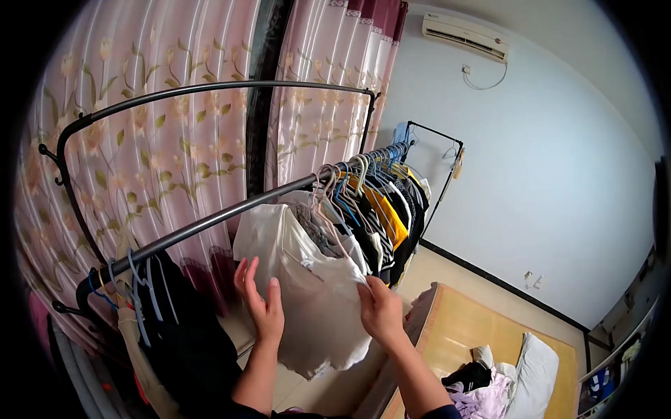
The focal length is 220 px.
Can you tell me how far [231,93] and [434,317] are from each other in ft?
4.84

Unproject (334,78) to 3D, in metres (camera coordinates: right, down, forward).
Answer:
(-0.049, -0.824, 1.154)

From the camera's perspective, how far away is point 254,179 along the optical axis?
1168 millimetres

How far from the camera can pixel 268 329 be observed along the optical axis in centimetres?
29.9

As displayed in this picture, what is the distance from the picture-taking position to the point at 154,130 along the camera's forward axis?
1.680ft

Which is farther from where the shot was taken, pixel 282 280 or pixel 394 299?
pixel 282 280

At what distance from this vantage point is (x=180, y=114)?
0.51m

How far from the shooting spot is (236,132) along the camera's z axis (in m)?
0.78

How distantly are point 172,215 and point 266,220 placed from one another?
626 millimetres

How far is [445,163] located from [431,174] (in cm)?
20.5

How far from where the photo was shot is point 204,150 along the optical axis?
2.314 feet

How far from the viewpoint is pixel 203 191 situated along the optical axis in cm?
81.0

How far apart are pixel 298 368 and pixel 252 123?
1.18 metres

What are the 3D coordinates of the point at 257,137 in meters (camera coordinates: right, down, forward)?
(-0.450, -0.395, 1.042)

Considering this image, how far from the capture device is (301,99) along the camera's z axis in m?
0.98

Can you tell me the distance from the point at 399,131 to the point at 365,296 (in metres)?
1.84

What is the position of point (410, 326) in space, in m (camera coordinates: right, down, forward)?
(0.408, 0.692, 1.108)

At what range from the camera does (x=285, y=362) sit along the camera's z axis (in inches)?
25.48

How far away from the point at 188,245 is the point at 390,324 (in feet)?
3.22
